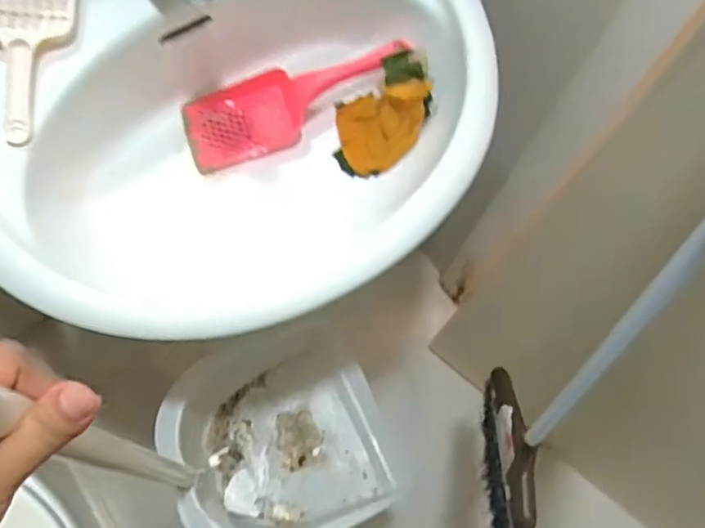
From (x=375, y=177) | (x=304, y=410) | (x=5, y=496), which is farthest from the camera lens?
(x=304, y=410)

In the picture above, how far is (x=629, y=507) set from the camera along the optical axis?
3.764ft

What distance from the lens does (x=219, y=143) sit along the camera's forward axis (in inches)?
28.47

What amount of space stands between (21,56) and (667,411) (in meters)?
0.996

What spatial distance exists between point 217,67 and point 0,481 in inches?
23.12

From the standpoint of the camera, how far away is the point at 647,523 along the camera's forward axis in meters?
1.138

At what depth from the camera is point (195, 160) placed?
2.323 ft

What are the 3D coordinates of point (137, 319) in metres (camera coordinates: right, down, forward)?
(-0.172, 0.045, 0.507)

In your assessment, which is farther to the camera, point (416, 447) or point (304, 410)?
point (416, 447)

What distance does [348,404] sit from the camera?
32.66 inches

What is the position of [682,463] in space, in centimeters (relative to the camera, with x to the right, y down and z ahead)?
(53.1, 32.2, 102.1)

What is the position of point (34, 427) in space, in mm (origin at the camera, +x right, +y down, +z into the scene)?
(-124, 64, 247)

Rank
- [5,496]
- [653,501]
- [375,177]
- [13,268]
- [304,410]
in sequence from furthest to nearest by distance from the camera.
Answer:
1. [653,501]
2. [304,410]
3. [375,177]
4. [13,268]
5. [5,496]

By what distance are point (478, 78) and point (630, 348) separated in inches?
24.68

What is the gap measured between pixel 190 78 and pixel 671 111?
0.511 meters

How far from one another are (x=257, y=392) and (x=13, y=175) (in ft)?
1.370

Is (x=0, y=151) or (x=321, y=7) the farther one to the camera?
(x=321, y=7)

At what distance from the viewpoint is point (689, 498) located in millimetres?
1028

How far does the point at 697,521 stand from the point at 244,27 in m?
1.014

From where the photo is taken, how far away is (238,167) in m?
0.716

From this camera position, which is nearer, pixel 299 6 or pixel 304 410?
pixel 299 6

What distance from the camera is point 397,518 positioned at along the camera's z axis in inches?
46.68

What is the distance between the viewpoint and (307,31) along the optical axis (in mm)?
756
